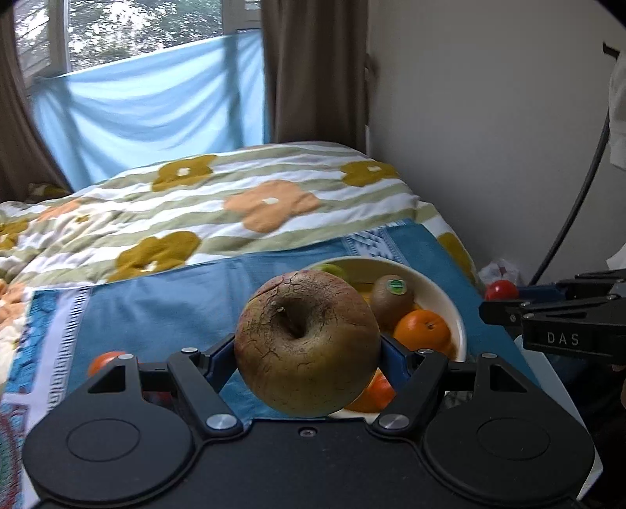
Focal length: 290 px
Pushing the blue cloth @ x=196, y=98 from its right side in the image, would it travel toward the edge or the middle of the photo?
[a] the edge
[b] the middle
[a] the edge
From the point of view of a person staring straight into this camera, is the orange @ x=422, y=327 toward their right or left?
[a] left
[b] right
[a] left
